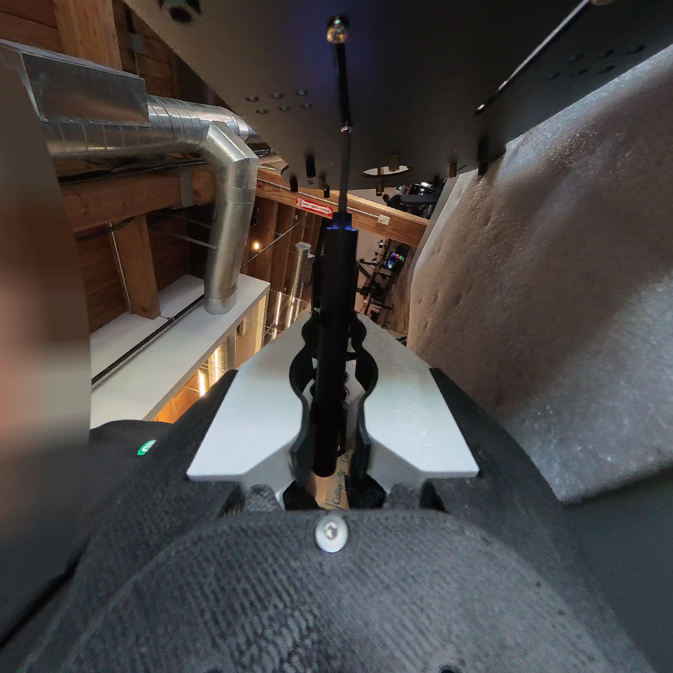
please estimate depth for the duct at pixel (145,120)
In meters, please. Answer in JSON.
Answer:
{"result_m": 1.847}
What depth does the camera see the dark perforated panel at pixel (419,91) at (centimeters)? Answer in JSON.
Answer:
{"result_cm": 9.5}
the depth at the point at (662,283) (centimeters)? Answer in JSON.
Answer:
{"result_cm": 6.2}
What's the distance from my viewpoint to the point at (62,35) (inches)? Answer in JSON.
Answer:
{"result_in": 72.9}
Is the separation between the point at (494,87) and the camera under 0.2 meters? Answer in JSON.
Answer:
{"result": true}
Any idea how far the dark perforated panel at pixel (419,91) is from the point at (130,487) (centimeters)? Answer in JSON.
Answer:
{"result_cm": 14.1}
